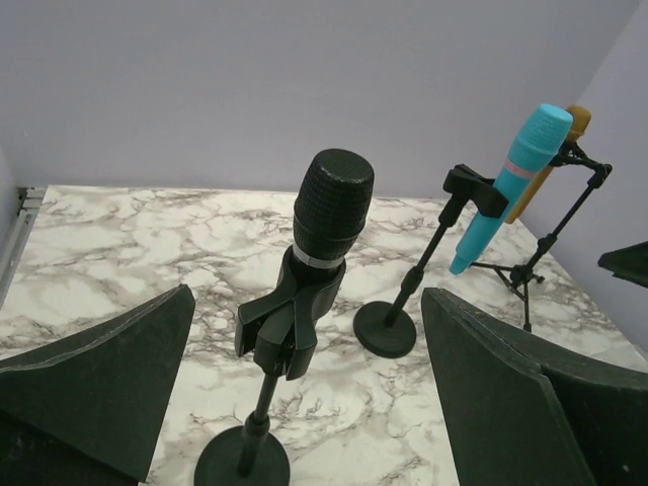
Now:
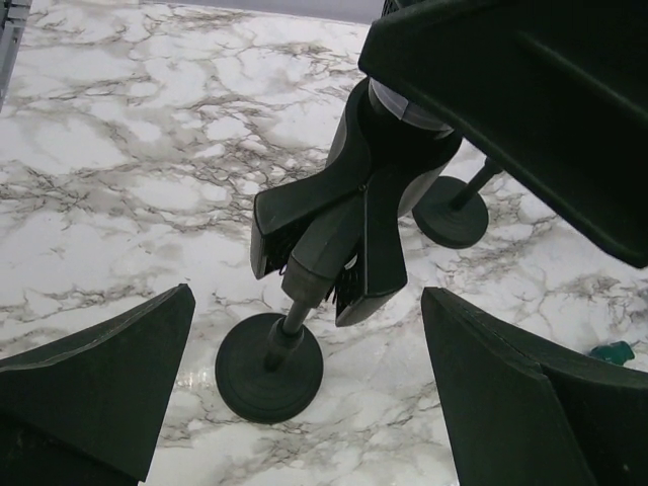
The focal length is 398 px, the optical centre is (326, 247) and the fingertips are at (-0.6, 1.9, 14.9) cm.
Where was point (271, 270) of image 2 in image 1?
[247, 352]
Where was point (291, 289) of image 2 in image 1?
[258, 358]
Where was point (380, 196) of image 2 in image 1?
[302, 303]
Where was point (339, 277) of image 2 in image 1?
[283, 345]
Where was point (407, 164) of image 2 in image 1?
[315, 285]
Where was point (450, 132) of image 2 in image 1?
[336, 267]
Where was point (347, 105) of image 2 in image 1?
[284, 255]
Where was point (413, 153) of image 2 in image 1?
[320, 279]
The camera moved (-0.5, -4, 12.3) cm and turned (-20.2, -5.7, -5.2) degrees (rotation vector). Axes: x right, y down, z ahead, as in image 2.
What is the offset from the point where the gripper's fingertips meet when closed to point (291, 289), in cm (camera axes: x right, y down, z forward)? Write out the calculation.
In image 1: (258, 358)
Lens distortion: small
Corrected for the turn = (258, 358) rotated by (20.2, 5.7, 5.2) degrees = (297, 210)
Parallax in y = 210 - 289 = -79 px
Pixels from centre = 210 - 247 = -37 px
Depth = (focal length × move down - pixels from centre × move ahead) / parallax = (398 × (-4) - (-37) × 12.3) / (-79) = (-1592 - (-455.1)) / (-79) = -1136.9 / (-79) = 14.4 cm
Right of the camera = (x - centre x) × depth / focal length = (291 - 326) × 14.4 / 398 = -1.3 cm
Down from the camera = (y - centre y) × depth / focal length = (289 - 247) × 14.4 / 398 = 1.5 cm
Offset = (right, down, depth) - fingertips = (-1.3, 1.5, 14.4) - (-0.6, 1.9, 14.9) = (-0.7, -0.4, -0.5) cm
Would the fingertips close on that exact spot? yes
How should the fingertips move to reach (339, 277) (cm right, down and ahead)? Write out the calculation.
In image 1: (283, 345)
Lens distortion: small
Corrected for the turn = (283, 345) rotated by (20.2, 5.7, 5.2) degrees = (321, 200)
Parallax in y = 200 - 277 = -77 px
Pixels from centre = 200 - 247 = -47 px
Depth = (focal length × move down - pixels from centre × move ahead) / parallax = (398 × (-4) - (-47) × 12.3) / (-77) = (-1592 - (-578.1)) / (-77) = -1013.9 / (-77) = 13.2 cm
Right of the camera = (x - centre x) × depth / focal length = (339 - 326) × 13.2 / 398 = 0.4 cm
Down from the camera = (y - centre y) × depth / focal length = (277 - 247) × 13.2 / 398 = 1.0 cm
Offset = (right, down, depth) - fingertips = (0.4, 1.0, 13.2) - (-0.6, 1.9, 14.9) = (1.0, -0.9, -1.7) cm
Would the fingertips close on that exact spot? no
